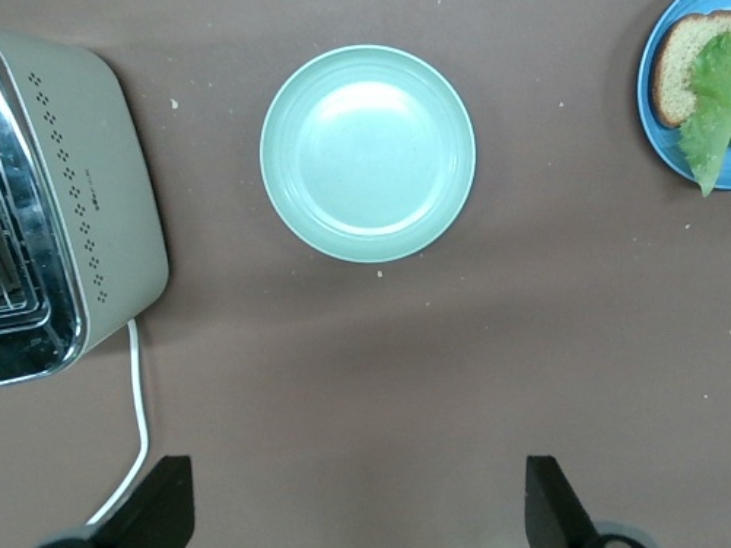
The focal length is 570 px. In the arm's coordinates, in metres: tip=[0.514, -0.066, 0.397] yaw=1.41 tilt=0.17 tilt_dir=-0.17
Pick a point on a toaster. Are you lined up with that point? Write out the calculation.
Toaster: at (47, 248)
Where the gripper would land: (386, 214)
Error right in the image ≈ -0.223 m
Error up in the image ≈ 0.015 m (measured in the arm's xy plane; from this camera angle, the point appears below the landing spot)
Image right, in the arm's axes = (cos(yaw), sin(yaw)) = (cos(1.41), sin(1.41)) = (0.160, 0.987)
Image up, in the arm's axes = (-sin(yaw), cos(yaw)) = (-0.987, 0.160)
Move = error right × image right + error up × image up = -0.223 × (0.160, 0.987) + 0.015 × (-0.987, 0.160) = (-0.050, -0.218) m
New position = tip + move = (0.514, -0.066) + (-0.050, -0.218) = (0.464, -0.284) m
Length of the move = √((-0.050)² + (-0.218)²) = 0.224 m
Lined up (within 0.02 m)? 0.224 ≥ 0.02, so no
